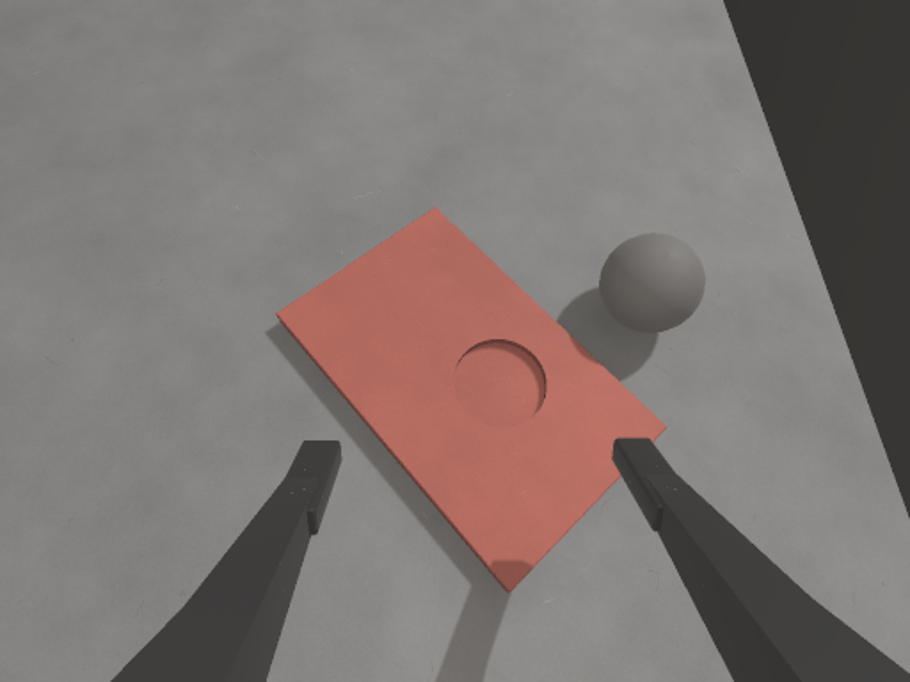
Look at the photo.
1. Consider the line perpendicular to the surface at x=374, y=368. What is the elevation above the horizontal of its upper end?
about 90°
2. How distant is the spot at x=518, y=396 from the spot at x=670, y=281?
about 7 centimeters
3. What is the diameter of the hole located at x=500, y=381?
about 4 centimeters
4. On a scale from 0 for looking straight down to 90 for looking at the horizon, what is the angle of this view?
about 25°
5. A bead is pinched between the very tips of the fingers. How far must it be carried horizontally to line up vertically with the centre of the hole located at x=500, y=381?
about 4 centimeters
